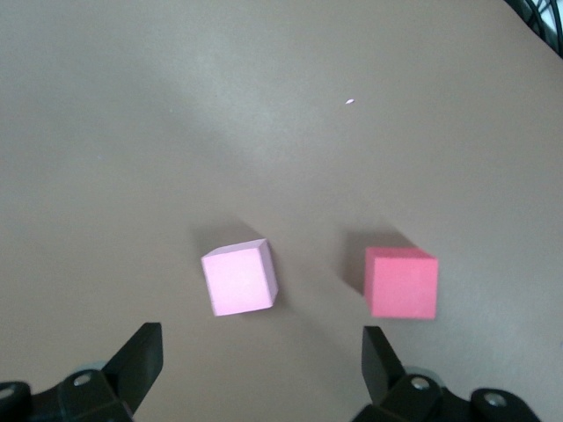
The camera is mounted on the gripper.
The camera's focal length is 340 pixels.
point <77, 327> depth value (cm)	43
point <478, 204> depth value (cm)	38
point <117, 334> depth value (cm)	43
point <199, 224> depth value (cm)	41
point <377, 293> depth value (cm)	33
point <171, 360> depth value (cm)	42
